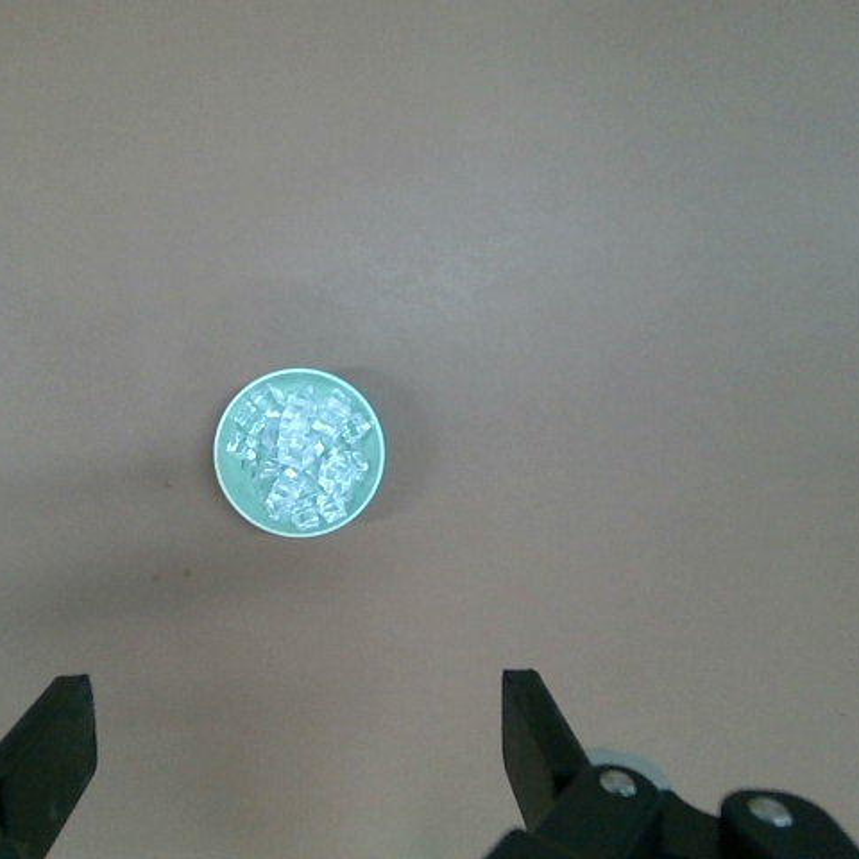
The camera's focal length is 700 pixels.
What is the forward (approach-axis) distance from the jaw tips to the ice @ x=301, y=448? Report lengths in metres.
approximately 0.401 metres
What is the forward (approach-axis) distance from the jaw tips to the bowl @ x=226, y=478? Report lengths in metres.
approximately 0.395 metres
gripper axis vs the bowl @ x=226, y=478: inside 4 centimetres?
no
